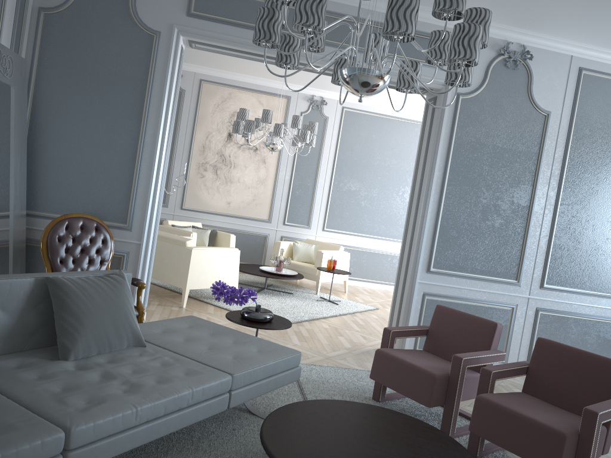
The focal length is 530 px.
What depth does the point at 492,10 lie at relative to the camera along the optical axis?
386 cm

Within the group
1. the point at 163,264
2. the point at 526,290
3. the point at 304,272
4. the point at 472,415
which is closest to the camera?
the point at 472,415

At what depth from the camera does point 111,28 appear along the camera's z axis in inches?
147

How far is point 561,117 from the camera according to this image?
170 inches

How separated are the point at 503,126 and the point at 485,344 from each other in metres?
1.93

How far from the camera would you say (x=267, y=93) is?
7.51 meters

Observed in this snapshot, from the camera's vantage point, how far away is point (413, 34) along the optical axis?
1.85 m

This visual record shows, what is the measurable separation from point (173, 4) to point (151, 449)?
2.96 m

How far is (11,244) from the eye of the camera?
3422 mm

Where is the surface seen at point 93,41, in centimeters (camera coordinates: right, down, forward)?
(-149, -125, 371)

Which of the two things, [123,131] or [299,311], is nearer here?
[123,131]

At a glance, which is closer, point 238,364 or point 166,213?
point 238,364

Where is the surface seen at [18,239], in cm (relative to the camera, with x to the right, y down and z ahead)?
(-190, 13, 350)

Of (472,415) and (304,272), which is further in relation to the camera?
(304,272)

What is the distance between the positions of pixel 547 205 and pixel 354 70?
2824 mm

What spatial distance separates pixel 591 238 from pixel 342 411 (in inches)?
122

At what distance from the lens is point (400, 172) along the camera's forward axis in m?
7.91

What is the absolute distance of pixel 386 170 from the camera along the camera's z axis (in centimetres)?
787

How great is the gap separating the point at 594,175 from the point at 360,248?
154 inches

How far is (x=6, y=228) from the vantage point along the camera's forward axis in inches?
131

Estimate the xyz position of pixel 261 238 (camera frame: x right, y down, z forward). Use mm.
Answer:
(-634, 267, 7645)

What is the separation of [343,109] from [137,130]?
4.39m

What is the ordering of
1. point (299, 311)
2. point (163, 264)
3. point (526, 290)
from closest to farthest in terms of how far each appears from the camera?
point (526, 290) < point (163, 264) < point (299, 311)
